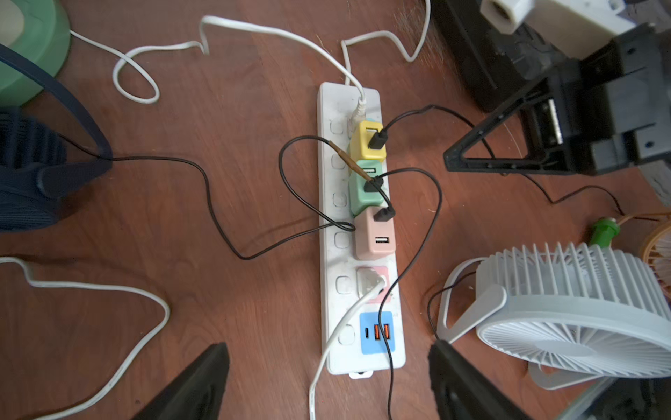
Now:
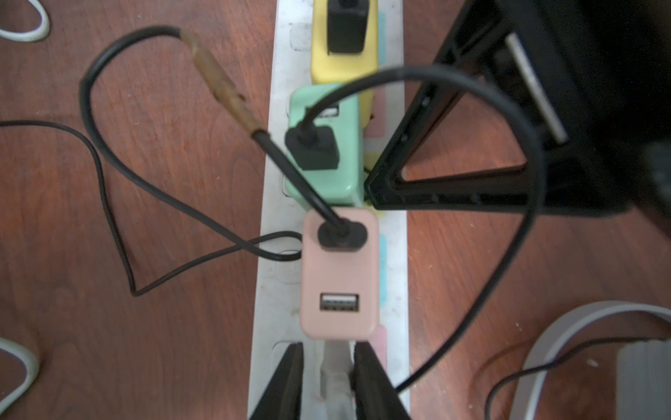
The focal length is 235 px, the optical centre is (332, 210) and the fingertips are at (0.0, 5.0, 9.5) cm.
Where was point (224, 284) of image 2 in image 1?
[290, 256]
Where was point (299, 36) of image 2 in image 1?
[335, 127]
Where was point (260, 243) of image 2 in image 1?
[322, 228]
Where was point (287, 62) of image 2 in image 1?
[327, 137]
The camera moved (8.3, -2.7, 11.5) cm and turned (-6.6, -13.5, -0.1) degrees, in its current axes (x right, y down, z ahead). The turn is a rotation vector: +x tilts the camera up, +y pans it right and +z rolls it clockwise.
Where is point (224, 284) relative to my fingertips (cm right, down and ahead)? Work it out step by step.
Match in image 1: (290, 256)
Lens distortion: small
Without the rotation = (290, 256) rotated by (6.6, 13.5, 0.1) degrees = (346, 228)
Parallax in x = 346 - 224 = 122 px
Pixels from centre = 346 - 332 = 14 px
Depth = (focal length * move right - pixels from centre * move ahead) / parallax = (235 * 8.3 - 14 * 11.5) / 122 = (1950.5 - 161) / 122 = 1789.5 / 122 = 14.7 cm
Right of the camera: about -6.8 cm
Down from the camera: about 4.3 cm
Offset = (right, down, depth) - fingertips = (-6.8, 4.3, 14.7) - (0.0, 5.0, 9.5) = (-6.8, -0.7, 5.2) cm
Between the fingers? no
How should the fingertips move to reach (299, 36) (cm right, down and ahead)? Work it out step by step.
Match in image 1: (335, 127)
Lens distortion: small
Without the rotation = (335, 127) rotated by (6.6, 13.5, 0.1) degrees = (393, 92)
Parallax in x = 393 - 299 = 94 px
Pixels from centre = 393 - 332 = 61 px
Depth = (focal length * move right - pixels from centre * move ahead) / parallax = (235 * 8.3 - 61 * 11.5) / 94 = (1950.5 - 701.5) / 94 = 1249 / 94 = 13.3 cm
Right of the camera: about -1.9 cm
Down from the camera: about -9.2 cm
Offset = (right, down, depth) - fingertips = (-1.9, -9.2, 13.3) - (0.0, 5.0, 9.5) = (-1.9, -14.2, 3.8) cm
Between the fingers? no
